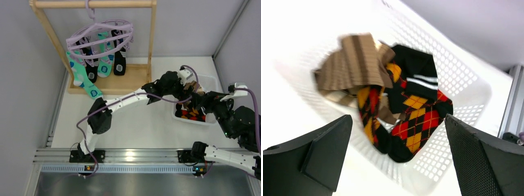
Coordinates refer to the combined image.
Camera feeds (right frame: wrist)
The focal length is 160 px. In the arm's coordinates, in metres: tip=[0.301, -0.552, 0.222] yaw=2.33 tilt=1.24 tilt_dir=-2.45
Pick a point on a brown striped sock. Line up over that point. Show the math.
Brown striped sock: pixel (350, 61)
Spot straight below the gripper: (383, 138)
Error right in the image ≈ -0.055 m
Error up in the image ≈ 0.091 m
Image right, in the arm's axes = (cos(yaw), sin(yaw)) = (cos(2.33), sin(2.33)) = (-0.688, 0.725)
Image up, in the arm's axes = (-sin(yaw), cos(yaw)) = (-0.725, -0.688)
Move = error right * image right + error up * image up = -0.055 * (-0.688, 0.725) + 0.091 * (-0.725, -0.688) = (-0.028, -0.102) m
New position = tip + move = (0.301, -0.552) + (-0.028, -0.102) = (0.273, -0.654) m
Length of the move = sqrt((-0.028)^2 + (-0.102)^2) = 0.106 m
Lined up already (within 0.02 m)? 0.106 >= 0.02, so no
